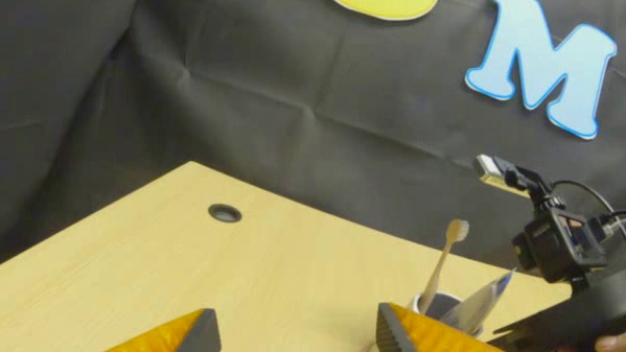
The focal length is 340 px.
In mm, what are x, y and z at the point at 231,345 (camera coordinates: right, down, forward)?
(-81, 198, 295)

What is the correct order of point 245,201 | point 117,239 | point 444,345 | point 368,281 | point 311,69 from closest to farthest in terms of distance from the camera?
point 444,345 < point 117,239 < point 368,281 < point 245,201 < point 311,69

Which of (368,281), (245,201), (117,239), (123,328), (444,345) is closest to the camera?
(444,345)

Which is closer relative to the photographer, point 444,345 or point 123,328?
point 444,345

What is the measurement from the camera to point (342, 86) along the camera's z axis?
2.609 ft

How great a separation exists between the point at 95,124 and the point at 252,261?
81.5cm

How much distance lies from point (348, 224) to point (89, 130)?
2.827 ft

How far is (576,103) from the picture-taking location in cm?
69.1

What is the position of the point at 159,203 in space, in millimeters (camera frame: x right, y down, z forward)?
(-259, 54, 521)

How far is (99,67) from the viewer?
31.33 inches

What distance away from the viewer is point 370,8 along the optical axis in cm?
74.2

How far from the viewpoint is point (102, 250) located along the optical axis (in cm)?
35.4

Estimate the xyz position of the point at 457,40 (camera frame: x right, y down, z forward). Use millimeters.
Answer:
(371, -387, 730)

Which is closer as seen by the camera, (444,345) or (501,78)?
(444,345)

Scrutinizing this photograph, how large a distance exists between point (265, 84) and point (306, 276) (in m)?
0.56

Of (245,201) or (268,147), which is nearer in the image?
(245,201)

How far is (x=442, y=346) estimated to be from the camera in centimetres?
10.5

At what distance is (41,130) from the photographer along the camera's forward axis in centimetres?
67.6

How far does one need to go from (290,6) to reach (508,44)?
58.5cm

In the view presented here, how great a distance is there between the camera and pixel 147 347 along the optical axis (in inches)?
3.97

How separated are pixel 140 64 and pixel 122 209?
24.22 inches

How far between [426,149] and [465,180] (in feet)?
0.46

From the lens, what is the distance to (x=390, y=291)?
49.3cm
